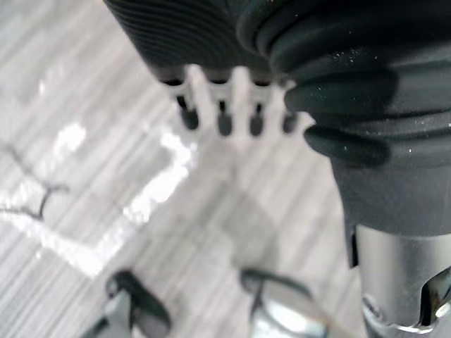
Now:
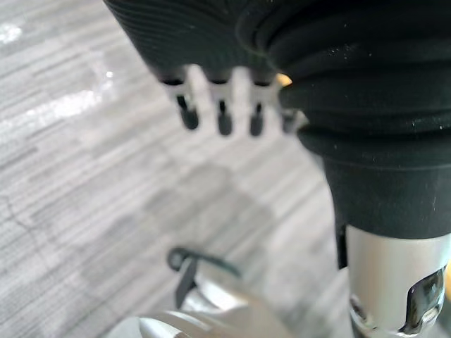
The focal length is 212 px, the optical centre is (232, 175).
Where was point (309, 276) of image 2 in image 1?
hidden
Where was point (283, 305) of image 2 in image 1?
hidden
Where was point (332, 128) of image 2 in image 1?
on the gripper
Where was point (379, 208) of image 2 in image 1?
on the gripper
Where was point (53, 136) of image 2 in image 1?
[148, 221]
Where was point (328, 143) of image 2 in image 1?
on the gripper
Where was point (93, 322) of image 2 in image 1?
out of view
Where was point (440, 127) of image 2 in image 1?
on the gripper
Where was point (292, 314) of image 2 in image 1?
hidden
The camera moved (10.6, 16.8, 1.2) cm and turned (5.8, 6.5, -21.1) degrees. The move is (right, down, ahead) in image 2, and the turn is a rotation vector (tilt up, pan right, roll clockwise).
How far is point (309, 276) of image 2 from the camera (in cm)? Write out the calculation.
Match in image 1: hidden, so can't triangulate
Depth by eye ≈ 54.9 cm
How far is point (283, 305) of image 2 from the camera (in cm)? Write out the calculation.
Match in image 1: hidden, so can't triangulate
Depth by eye ≈ 51.9 cm
